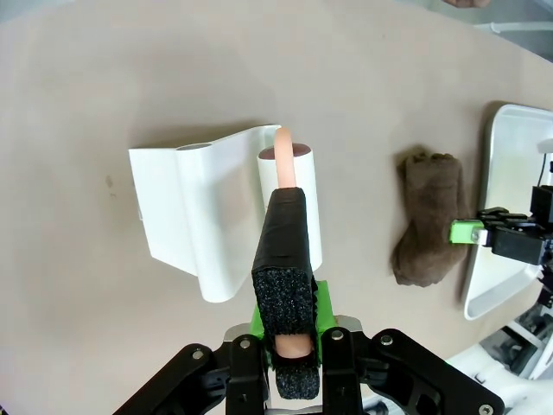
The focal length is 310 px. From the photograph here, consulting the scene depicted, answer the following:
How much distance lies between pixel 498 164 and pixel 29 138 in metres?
0.597

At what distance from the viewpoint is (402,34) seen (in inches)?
11.12

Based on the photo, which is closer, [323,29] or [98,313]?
[323,29]

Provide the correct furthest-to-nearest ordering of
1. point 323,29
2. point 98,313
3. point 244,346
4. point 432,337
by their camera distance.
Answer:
point 432,337 → point 98,313 → point 323,29 → point 244,346

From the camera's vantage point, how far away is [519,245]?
0.808 feet

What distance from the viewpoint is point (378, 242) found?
365 mm

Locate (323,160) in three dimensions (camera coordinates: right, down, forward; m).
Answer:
(0.041, -0.063, 0.305)

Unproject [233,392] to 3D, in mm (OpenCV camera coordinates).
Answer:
(-15, 52, 86)

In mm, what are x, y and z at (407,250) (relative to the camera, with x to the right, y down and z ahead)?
(148, 32, 349)

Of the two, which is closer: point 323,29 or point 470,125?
point 323,29

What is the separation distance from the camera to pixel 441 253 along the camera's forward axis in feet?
1.027

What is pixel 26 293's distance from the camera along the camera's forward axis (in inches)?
9.70

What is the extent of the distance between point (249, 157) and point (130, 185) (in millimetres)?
115

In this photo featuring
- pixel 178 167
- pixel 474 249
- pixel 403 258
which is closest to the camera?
pixel 178 167

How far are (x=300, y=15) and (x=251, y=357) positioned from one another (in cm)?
28.2

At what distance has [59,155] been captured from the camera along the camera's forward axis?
221mm

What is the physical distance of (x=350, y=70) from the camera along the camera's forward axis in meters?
0.281

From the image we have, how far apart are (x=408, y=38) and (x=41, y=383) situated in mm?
623

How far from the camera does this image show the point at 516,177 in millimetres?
429

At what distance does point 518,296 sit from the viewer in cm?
58.7

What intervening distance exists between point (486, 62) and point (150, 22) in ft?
1.379

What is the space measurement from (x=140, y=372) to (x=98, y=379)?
0.062m
